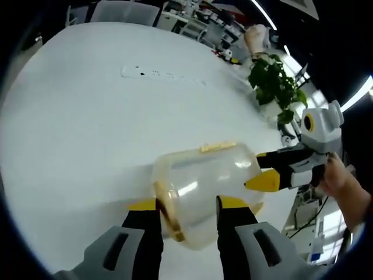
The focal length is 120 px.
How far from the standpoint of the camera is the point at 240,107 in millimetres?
441

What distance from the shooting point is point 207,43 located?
1.389 m

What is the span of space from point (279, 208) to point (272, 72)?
55.1cm

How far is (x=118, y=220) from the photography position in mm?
115

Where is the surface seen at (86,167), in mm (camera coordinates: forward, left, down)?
(123, 142, 37)

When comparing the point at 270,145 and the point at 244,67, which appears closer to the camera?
the point at 270,145

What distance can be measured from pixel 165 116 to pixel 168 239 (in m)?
0.215

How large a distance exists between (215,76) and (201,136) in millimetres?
343

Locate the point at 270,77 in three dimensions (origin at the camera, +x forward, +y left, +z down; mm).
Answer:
(408, -358, -279)

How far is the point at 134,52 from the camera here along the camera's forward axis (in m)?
0.282

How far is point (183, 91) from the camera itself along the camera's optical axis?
0.299 metres

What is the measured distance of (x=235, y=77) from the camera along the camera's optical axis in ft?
2.070

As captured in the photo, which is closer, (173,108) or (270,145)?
(173,108)

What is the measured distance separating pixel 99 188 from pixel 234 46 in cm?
152.7

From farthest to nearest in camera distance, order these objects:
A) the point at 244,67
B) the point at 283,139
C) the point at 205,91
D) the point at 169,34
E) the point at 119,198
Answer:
the point at 244,67, the point at 283,139, the point at 169,34, the point at 205,91, the point at 119,198

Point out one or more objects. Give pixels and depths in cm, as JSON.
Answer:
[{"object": "table", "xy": [87, 129], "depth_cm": 14.4}]

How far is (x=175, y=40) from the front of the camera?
494 millimetres

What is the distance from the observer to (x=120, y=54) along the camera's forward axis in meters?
0.250
